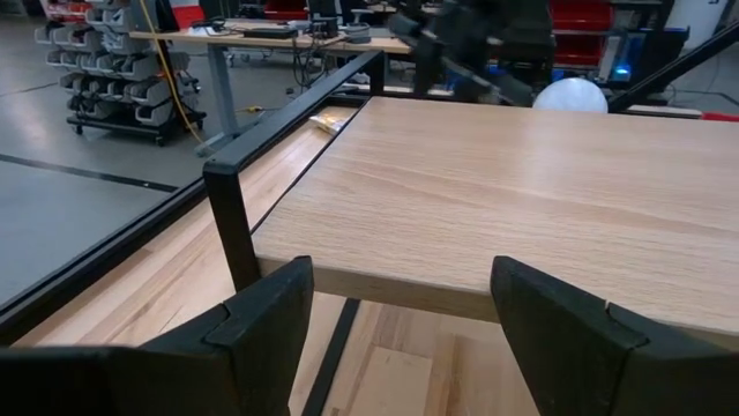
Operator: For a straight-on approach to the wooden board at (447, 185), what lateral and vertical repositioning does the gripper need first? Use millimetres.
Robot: 25 mm right, 7 mm up
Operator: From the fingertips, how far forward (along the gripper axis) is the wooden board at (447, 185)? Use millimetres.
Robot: 73 mm
